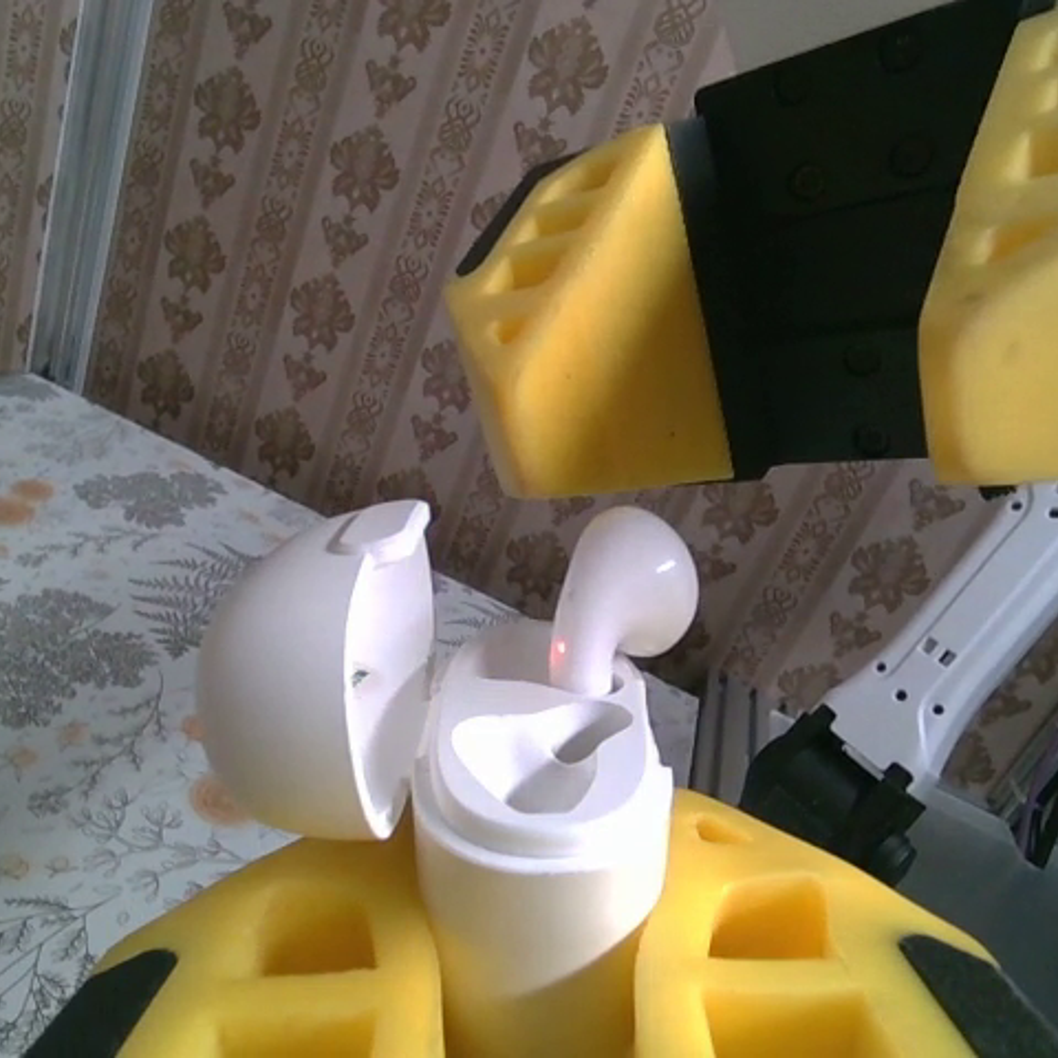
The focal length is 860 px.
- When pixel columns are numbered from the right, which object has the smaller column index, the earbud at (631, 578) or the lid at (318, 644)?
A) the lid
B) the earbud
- B
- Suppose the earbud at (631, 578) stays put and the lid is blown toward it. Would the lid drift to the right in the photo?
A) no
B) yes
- B
